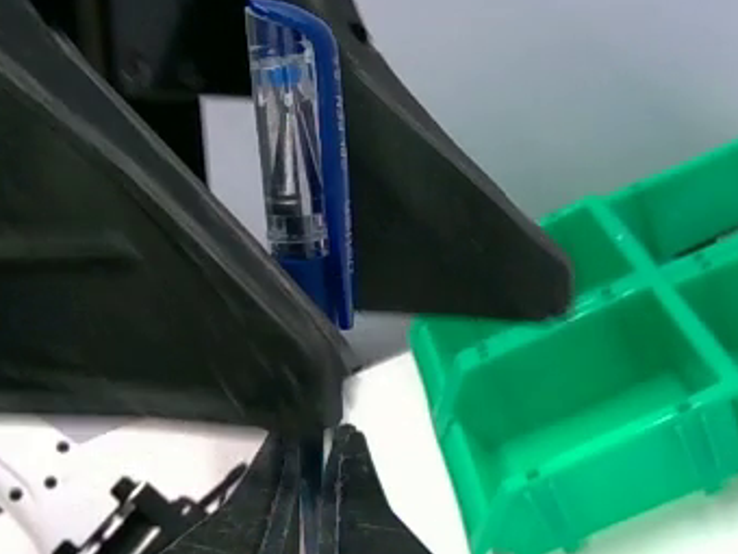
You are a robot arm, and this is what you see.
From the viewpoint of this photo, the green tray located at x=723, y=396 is 45.3 centimetres away.
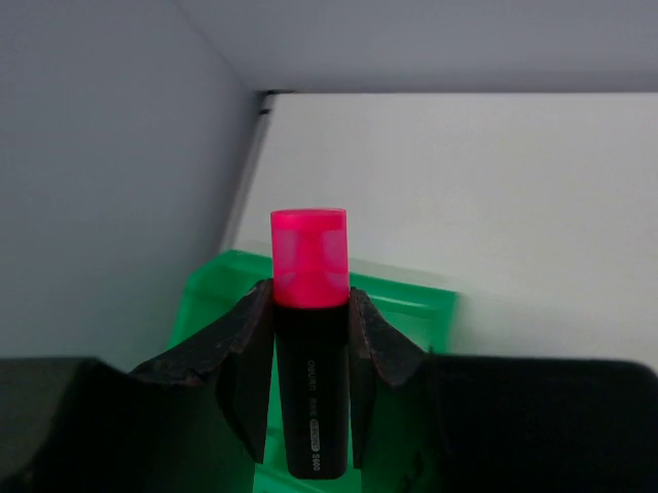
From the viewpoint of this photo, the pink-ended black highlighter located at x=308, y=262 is 13.1 centimetres away.
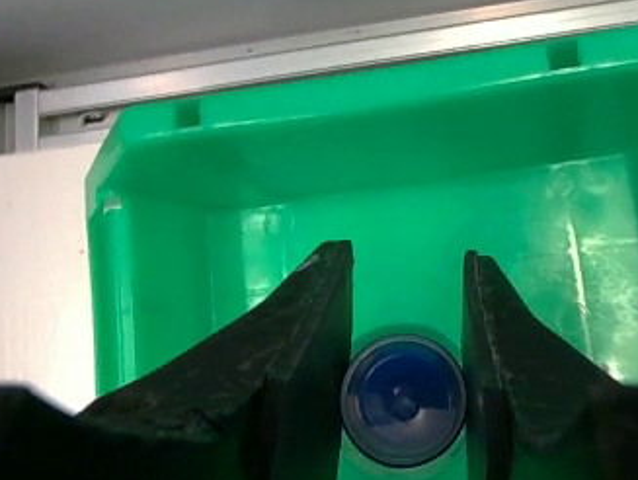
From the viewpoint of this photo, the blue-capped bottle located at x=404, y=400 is 13.7 centimetres away.
